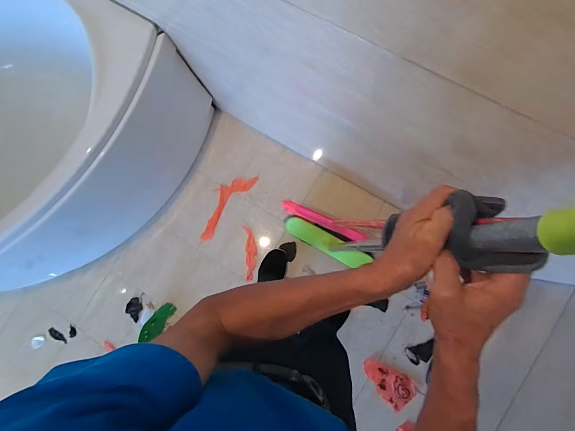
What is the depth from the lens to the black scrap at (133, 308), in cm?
130.3
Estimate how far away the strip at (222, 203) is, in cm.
139.5
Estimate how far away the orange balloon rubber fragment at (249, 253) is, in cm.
135.1
